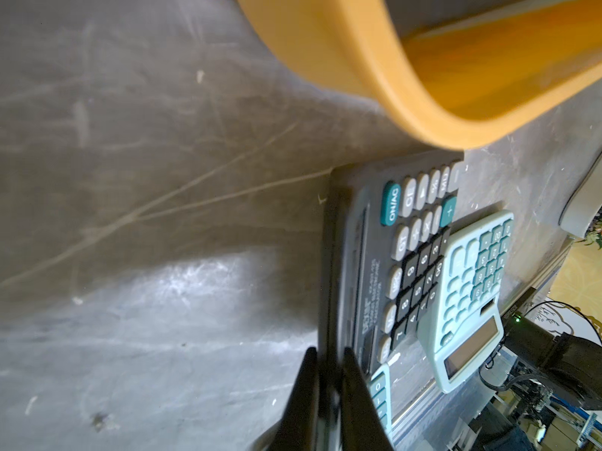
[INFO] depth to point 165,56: 0.076 m.
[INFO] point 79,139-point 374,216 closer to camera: Point 79,139.
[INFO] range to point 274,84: 0.092 m.
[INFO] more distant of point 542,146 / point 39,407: Point 542,146.
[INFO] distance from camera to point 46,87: 0.068 m.
